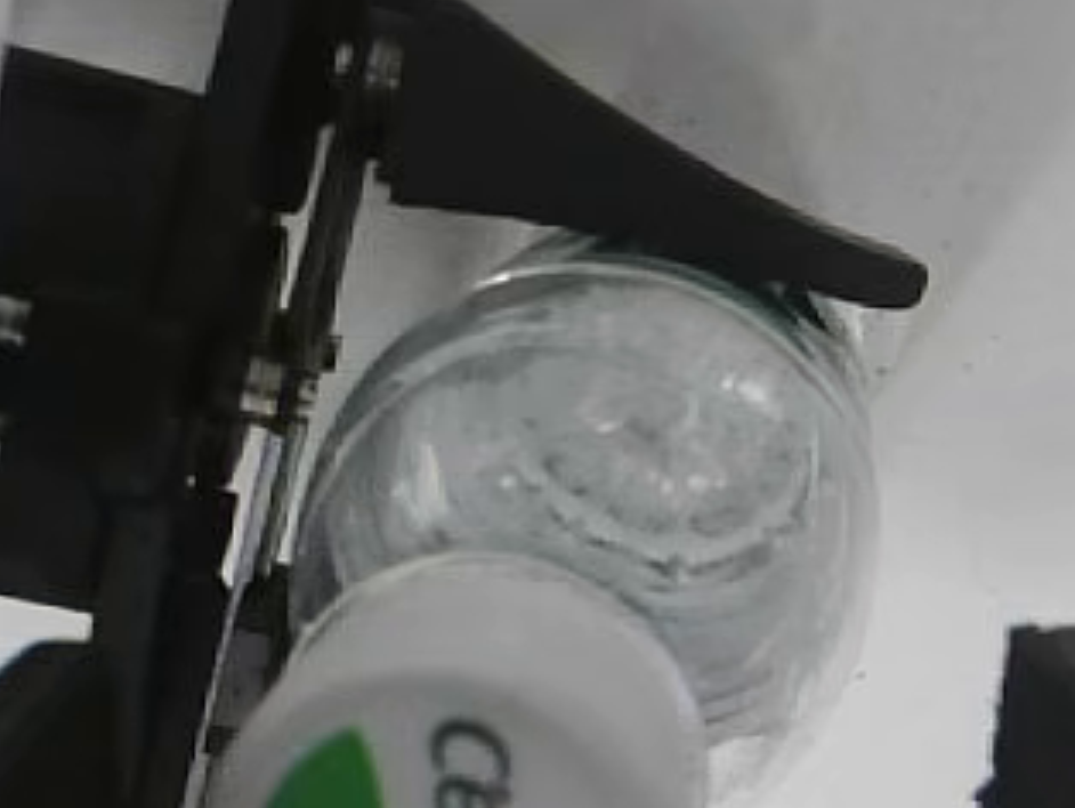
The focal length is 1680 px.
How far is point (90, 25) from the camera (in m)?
0.28
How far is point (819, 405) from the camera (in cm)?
18.0
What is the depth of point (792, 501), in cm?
16.7
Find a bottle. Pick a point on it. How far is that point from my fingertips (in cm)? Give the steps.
Where the fingertips would meet: at (561, 762), depth ≈ 12.1 cm
Bottle: at (580, 583), depth ≈ 12.0 cm
Ahead = object depth - fingertip depth = 12.0 - 12.1 = -0.1 cm
Right of the fingertips ≈ 0.1 cm
Down from the fingertips ≈ -1.3 cm
Straight-line distance = √(ahead² + right² + down²) = √((-0.1)² + 0.1² + (-1.3)²) = 1.3 cm
